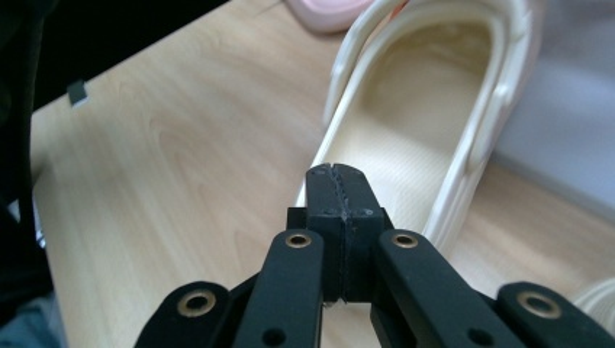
- The spot at (155,183) or the spot at (486,248), which one's closer?
[A] the spot at (155,183)
[B] the spot at (486,248)
- [B] the spot at (486,248)
- whats closer to the camera the spot at (234,239) or the spot at (501,250)
[A] the spot at (234,239)
[B] the spot at (501,250)
- [B] the spot at (501,250)
- How far from the spot at (200,139) is the spot at (486,248)?
[A] 16 cm
[B] 7 cm
[C] 10 cm
[D] 24 cm
- [D] 24 cm
- Give an estimate of the distance between the spot at (501,250) and the spot at (580,195).
[A] 6 cm
[B] 4 cm
- [A] 6 cm
- Between the spot at (39,268) and the spot at (580,195), which is further from where the shot was taken?
[A] the spot at (39,268)
[B] the spot at (580,195)
- [A] the spot at (39,268)
- Quick one: depth of the spot at (200,139)?
[A] 61 cm
[B] 29 cm
- [B] 29 cm
- Based on this photo, what's the distance between the spot at (155,183) and the spot at (39,268)?
[A] 11 cm
[B] 4 cm
[C] 6 cm
[D] 8 cm
- [A] 11 cm
